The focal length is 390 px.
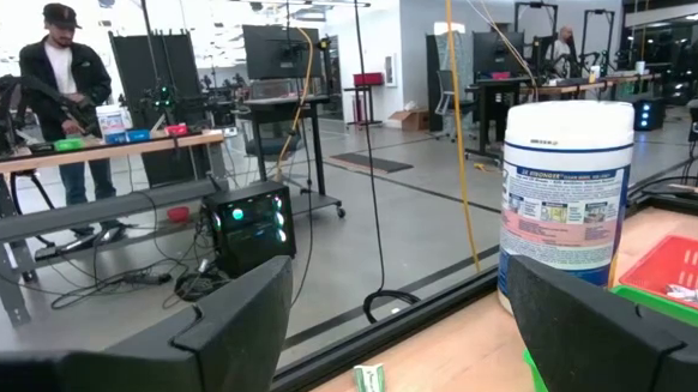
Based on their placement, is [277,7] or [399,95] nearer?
[277,7]

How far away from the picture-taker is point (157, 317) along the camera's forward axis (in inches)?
69.42

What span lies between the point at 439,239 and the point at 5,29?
411.8cm

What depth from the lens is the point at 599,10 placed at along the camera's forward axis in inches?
162.28

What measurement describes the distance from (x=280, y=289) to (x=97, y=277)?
99.35 inches

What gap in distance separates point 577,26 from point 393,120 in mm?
2436

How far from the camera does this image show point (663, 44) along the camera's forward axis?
13.291 ft

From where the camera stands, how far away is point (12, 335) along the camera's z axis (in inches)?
68.43

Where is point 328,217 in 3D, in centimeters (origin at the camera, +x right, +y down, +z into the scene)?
(-14.4, 15.2, 272.2)

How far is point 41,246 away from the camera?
239.7 centimetres

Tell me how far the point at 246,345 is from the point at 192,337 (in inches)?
0.59

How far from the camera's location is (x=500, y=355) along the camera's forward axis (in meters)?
0.335

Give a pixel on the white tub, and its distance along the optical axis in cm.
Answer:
(565,203), 32.0 cm

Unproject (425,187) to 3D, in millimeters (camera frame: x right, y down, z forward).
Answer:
(615, -67, 3115)

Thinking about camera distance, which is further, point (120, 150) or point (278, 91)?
point (278, 91)

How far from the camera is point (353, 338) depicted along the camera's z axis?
1.128 ft

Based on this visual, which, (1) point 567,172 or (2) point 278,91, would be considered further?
(2) point 278,91

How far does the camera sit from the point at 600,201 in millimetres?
316
